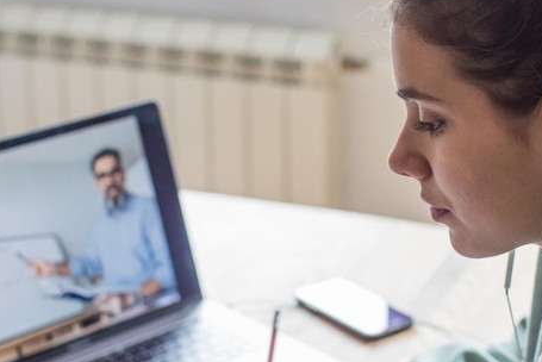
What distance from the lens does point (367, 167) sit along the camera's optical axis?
249 centimetres

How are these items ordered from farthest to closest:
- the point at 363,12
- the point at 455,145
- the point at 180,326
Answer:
the point at 363,12
the point at 180,326
the point at 455,145

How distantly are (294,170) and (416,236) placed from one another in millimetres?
843

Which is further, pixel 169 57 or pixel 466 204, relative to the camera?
pixel 169 57

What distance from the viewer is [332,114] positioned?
2.41 metres

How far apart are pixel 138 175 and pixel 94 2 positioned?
1.36 m

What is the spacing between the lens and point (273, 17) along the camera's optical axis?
8.13 ft

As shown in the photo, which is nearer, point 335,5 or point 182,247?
point 182,247

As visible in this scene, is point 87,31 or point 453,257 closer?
point 453,257

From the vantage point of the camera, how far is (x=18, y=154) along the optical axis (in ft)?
4.22

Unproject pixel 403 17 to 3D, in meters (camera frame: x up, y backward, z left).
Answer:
(0.12, -0.92, -0.10)

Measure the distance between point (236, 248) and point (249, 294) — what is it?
0.46 feet

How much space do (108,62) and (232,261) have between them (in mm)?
1112

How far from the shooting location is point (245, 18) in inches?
98.7

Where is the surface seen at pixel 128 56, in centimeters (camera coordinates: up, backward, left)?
(26, -254, 30)

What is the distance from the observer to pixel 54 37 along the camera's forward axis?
2591 mm

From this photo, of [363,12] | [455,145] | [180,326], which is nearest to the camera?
[455,145]

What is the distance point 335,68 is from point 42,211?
1180mm

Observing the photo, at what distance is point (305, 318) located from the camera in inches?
55.5

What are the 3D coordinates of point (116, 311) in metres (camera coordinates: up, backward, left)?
(-0.14, -1.33, 0.17)

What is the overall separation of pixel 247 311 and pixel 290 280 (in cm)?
10

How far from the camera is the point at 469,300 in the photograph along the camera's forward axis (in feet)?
4.77

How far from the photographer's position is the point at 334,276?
1509mm
